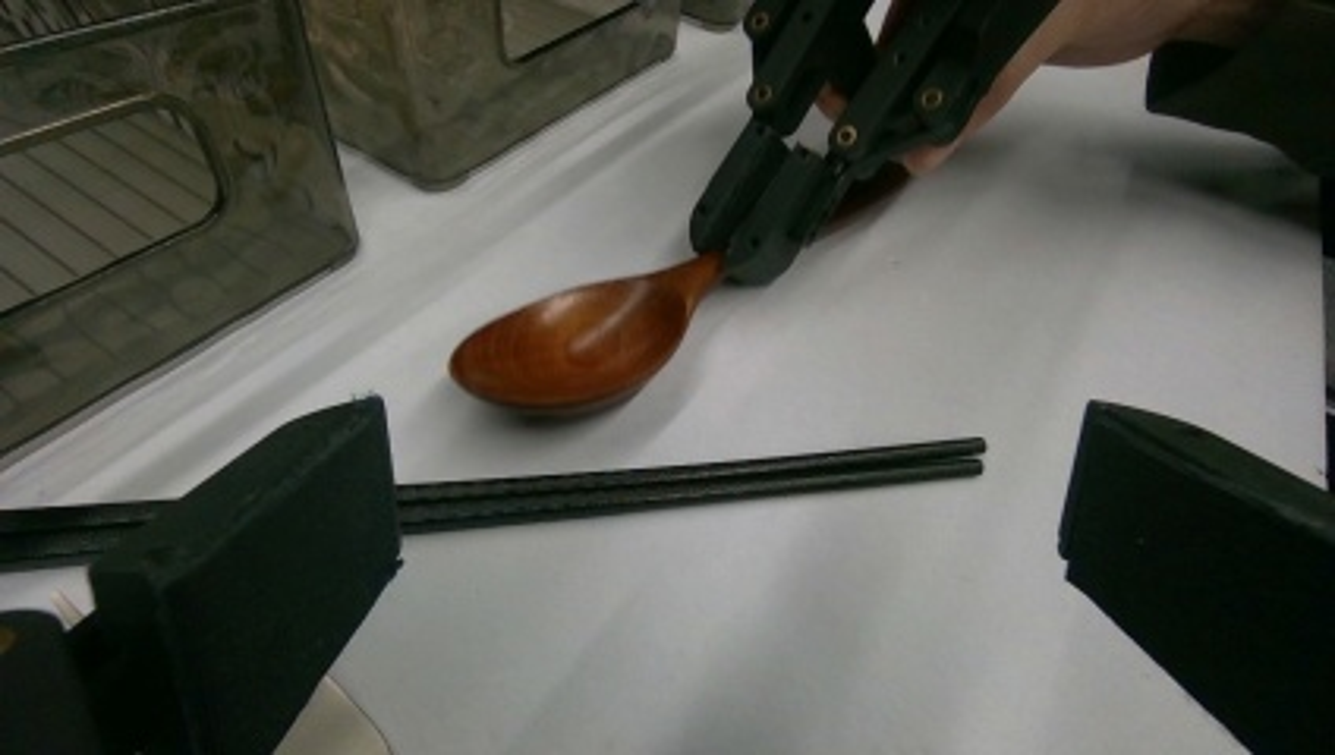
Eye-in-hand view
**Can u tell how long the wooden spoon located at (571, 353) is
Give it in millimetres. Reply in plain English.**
Estimated 60 mm.

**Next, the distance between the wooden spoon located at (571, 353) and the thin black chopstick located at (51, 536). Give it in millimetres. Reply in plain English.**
They're about 115 mm apart.

